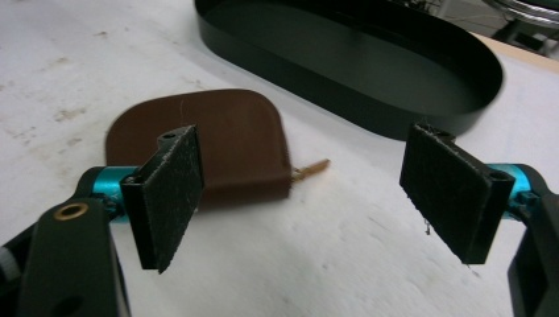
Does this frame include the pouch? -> Yep.
